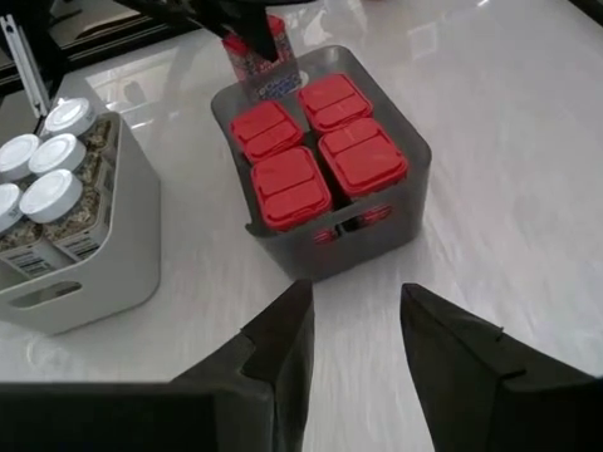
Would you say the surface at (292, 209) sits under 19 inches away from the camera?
yep
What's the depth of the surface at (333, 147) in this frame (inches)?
about 11.7 inches
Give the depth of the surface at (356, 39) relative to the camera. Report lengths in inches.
about 21.2 inches
